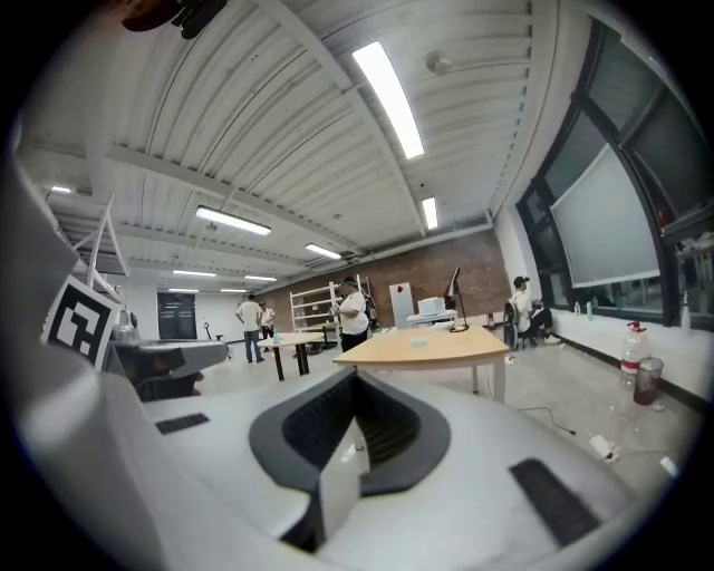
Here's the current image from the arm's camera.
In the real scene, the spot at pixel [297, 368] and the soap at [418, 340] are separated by 3.05 m, point to point.
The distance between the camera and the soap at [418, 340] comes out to 1.05 m.
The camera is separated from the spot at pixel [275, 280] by 6.14 m.
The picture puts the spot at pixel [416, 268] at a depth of 4.63 m.
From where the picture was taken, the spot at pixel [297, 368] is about 3.21 m away.
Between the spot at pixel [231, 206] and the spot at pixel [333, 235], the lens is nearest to the spot at pixel [231, 206].
